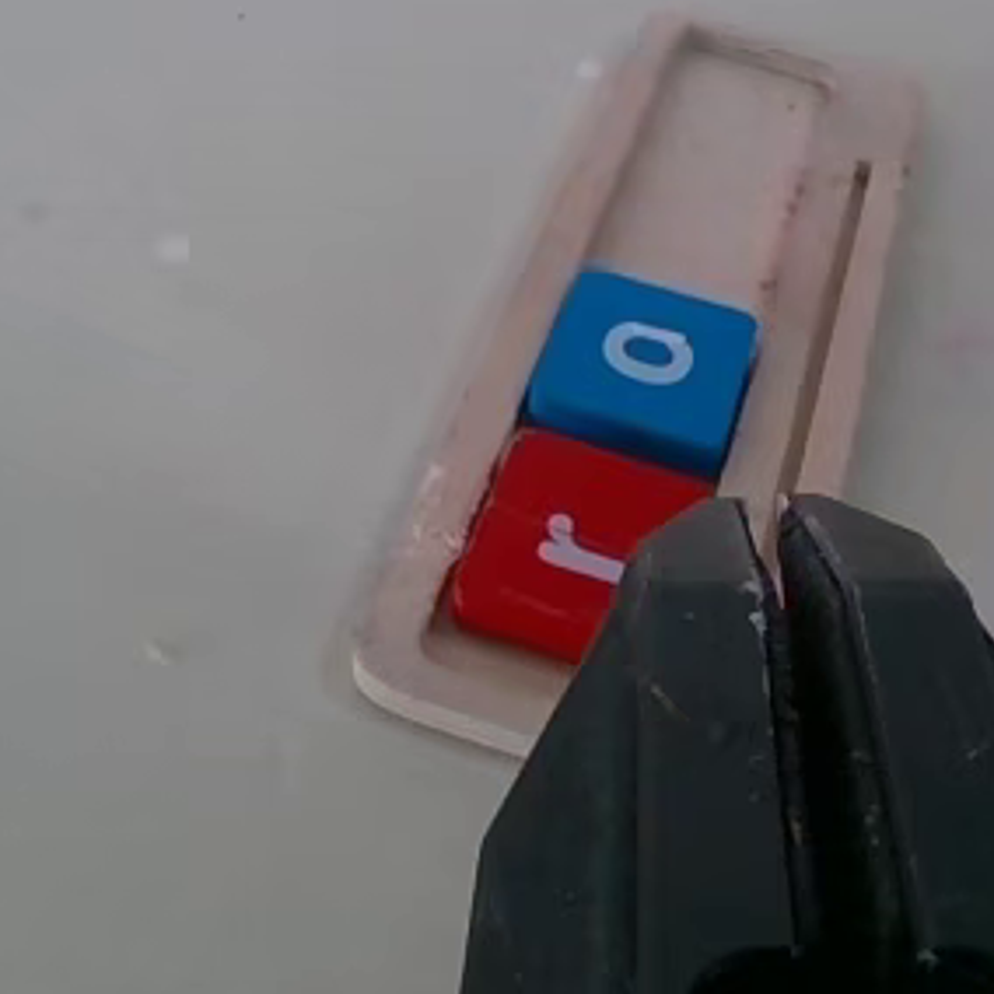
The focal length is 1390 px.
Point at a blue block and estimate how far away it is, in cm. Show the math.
Location: (642, 372)
Edges: (547, 340), (741, 400)
Apparent size = sqrt((741 - 547)^2 + (400 - 340)^2) = 203 px
Physical size ≈ 3.2 cm
Distance = focal length * physical size / apparent size = 1390 * 3.2 / 203 = 21.9 cm
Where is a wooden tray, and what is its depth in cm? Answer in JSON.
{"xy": [733, 176], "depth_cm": 26.8}
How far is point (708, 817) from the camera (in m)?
0.07
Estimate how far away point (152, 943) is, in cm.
16.0
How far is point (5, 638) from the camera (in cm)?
18.2
